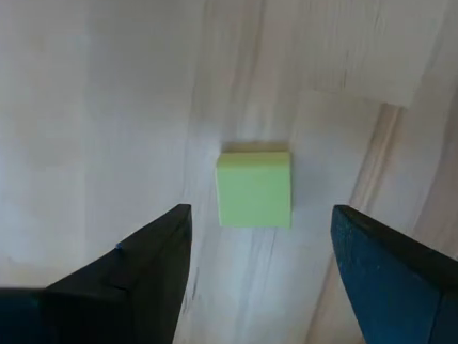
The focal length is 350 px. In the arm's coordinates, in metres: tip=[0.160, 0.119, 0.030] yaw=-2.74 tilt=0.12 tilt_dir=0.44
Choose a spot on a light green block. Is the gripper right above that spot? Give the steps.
Light green block: at (253, 173)
Going straight down, the gripper lands at: (272, 181)
Gap right in the image ~ -0.007 m
Gap up in the image ~ 0.003 m
Image right, in the arm's axes = (cos(yaw), sin(yaw)) = (cos(-2.74), sin(-2.74)) = (-0.920, -0.391)
Image up, in the arm's axes = (-sin(yaw), cos(yaw)) = (0.391, -0.920)
Move = gap right * image right + gap up * image up = -0.007 * (-0.920, -0.391) + 0.003 * (0.391, -0.920) = (0.008, 0.000) m
Goal = tip + move = (0.160, 0.119) + (0.008, 0.000) = (0.168, 0.119) m
Distance to move = sqrt(0.008**2 + 0.000**2) = 0.008 m
Lined up (within 0.02 m)? 0.008 < 0.02, so yes
